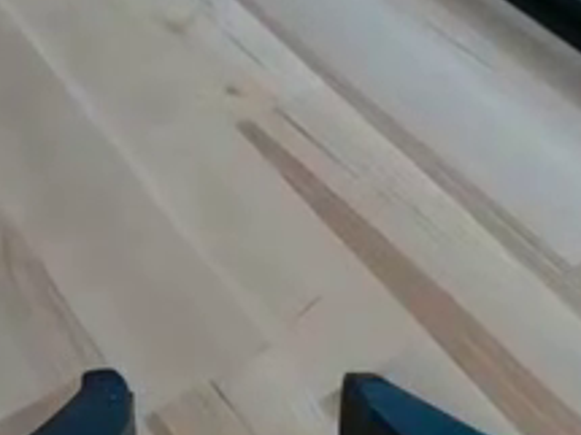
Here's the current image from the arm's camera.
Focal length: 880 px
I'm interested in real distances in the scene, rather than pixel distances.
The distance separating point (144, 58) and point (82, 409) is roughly 28.5 cm.
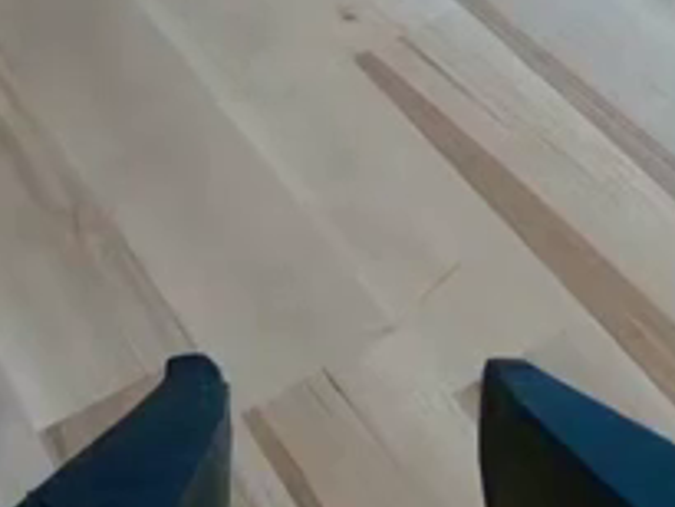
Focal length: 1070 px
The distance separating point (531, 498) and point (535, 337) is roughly 18.4 cm.
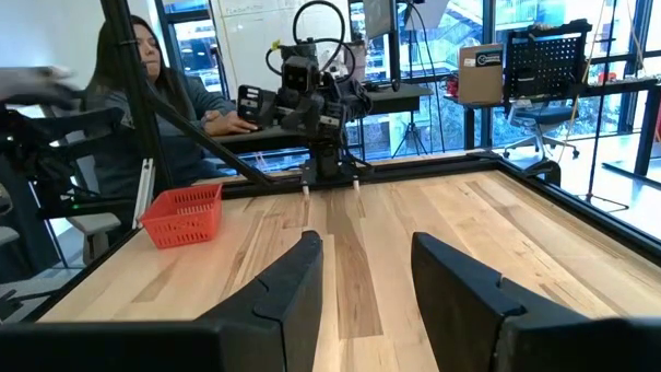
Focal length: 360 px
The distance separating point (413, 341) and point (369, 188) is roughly 43.2 cm.
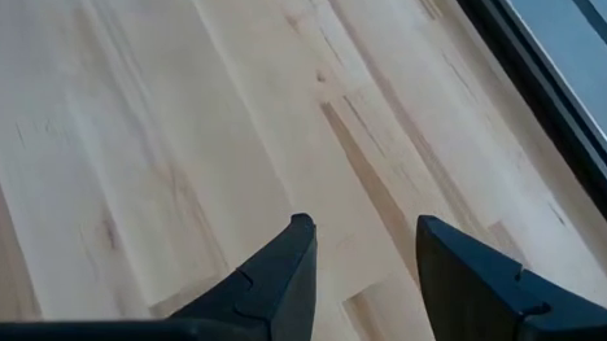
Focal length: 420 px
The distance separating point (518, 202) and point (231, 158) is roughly 18.3 cm.
